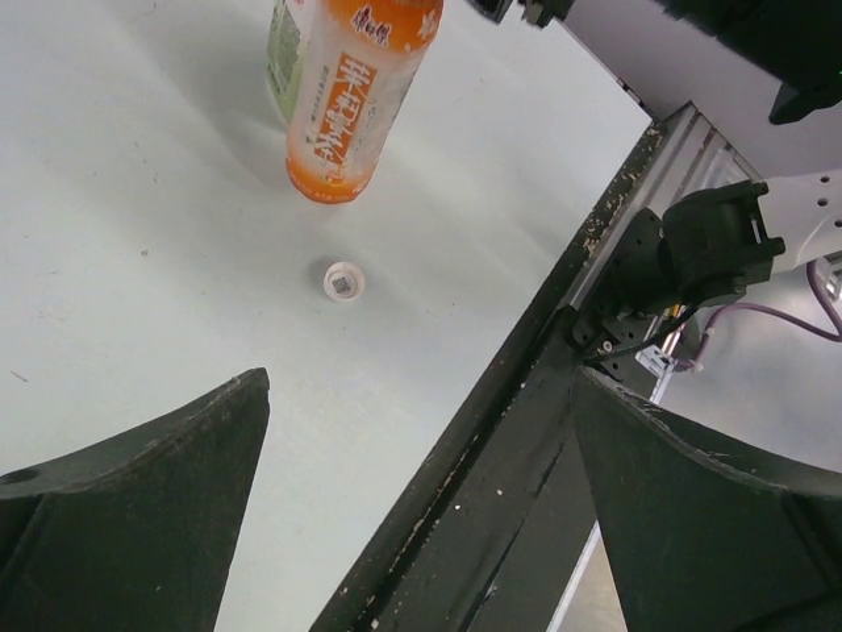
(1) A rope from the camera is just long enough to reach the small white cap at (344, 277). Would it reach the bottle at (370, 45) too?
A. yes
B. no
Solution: A
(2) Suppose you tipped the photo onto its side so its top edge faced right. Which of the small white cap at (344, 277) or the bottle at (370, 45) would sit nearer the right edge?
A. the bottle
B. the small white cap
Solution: A
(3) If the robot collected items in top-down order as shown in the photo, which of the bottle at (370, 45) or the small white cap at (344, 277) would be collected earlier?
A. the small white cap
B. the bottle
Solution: B
